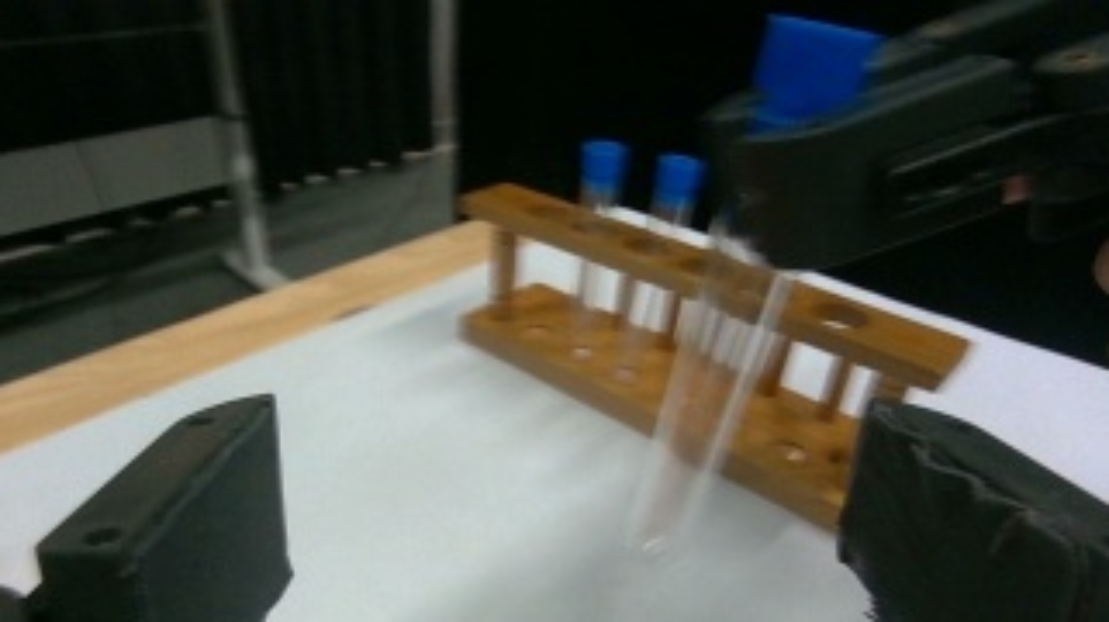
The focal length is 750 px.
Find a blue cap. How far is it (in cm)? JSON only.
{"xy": [813, 53], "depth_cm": 11.7}
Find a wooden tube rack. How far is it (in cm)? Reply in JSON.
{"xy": [792, 447], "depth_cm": 34.1}
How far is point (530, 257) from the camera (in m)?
0.536
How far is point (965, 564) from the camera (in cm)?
7.4
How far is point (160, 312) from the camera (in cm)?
173.1
